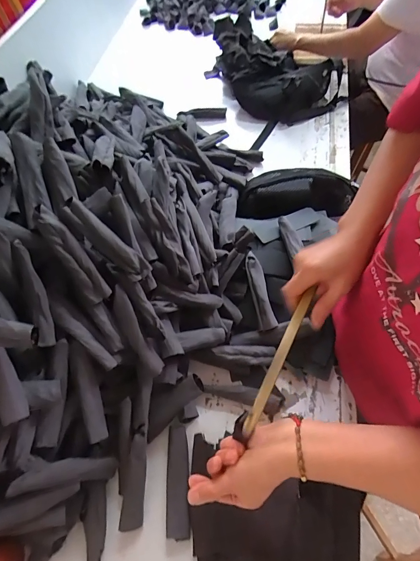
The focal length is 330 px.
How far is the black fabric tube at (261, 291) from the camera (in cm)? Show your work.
Edge pixels: (251, 250), (267, 330)
True size ~ 15.1 cm
Apparent size = sqrt((267 - 251)**2 + (330 - 250)**2) = 82 px
Distance from the camera = focal length * true size / apparent size = 330 * 15.1 / 82 = 60.8 cm
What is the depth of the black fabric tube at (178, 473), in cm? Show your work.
Edge pixels: (178, 421), (177, 541)
True size ~ 18.7 cm
Apparent size = sqrt((178 - 177)**2 + (541 - 421)**2) = 120 px
Distance from the camera = focal length * true size / apparent size = 330 * 18.7 / 120 = 51.4 cm
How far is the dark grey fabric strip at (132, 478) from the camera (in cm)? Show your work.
Edge pixels: (138, 433), (130, 531)
True size ~ 14.8 cm
Apparent size = sqrt((138 - 130)**2 + (531 - 433)**2) = 98 px
Distance from the camera = focal length * true size / apparent size = 330 * 14.8 / 98 = 49.8 cm
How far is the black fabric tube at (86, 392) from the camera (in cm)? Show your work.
Edge pixels: (74, 340), (101, 441)
True size ~ 15.8 cm
Apparent size = sqrt((101 - 74)**2 + (441 - 340)**2) = 105 px
Distance from the camera = focal length * true size / apparent size = 330 * 15.8 / 105 = 49.7 cm
